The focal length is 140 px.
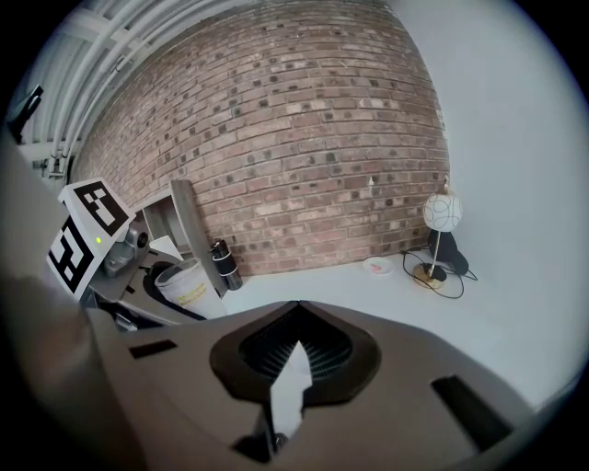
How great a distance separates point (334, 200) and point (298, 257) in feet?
1.059

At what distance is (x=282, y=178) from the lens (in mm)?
561

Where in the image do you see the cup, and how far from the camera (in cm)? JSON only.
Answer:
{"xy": [187, 287], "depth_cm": 10.3}

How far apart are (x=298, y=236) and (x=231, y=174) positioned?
420 millimetres

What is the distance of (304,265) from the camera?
0.704 meters

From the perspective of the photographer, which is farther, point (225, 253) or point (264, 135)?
point (225, 253)

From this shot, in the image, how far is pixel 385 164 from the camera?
1.718ft

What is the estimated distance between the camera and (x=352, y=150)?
51.2cm

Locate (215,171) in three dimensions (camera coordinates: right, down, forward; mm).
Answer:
(-382, -290, 552)

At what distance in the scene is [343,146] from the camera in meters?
0.508

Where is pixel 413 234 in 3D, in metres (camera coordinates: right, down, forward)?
(0.619, -0.003, 0.630)

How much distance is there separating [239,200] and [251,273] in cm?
39.9

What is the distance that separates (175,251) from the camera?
435 millimetres

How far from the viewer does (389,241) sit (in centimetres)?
64.8

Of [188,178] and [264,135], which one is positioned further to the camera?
[188,178]

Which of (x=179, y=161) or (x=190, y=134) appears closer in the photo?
(x=190, y=134)

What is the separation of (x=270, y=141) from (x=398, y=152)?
57.4 cm

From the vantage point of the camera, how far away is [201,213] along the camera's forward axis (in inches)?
24.50
